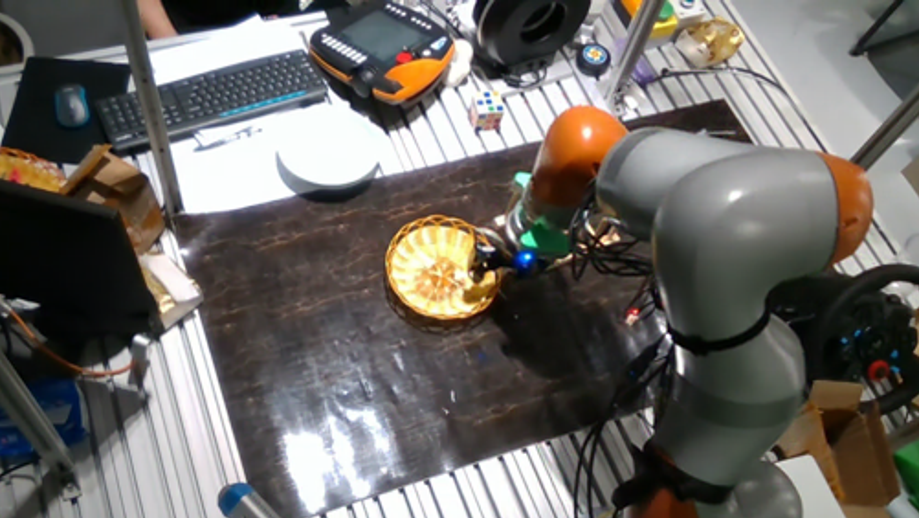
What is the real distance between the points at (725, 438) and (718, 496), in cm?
7.3
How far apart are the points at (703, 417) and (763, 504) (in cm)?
16.0
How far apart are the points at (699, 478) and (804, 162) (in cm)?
35.2
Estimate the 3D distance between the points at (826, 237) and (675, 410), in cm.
25.4
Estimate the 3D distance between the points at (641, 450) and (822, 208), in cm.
35.6
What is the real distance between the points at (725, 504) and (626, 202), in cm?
36.0
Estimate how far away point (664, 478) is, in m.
0.948
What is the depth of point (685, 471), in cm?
93.0
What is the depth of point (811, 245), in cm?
78.5
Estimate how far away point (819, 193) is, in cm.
77.8
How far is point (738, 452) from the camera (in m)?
0.901
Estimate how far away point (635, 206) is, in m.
0.967
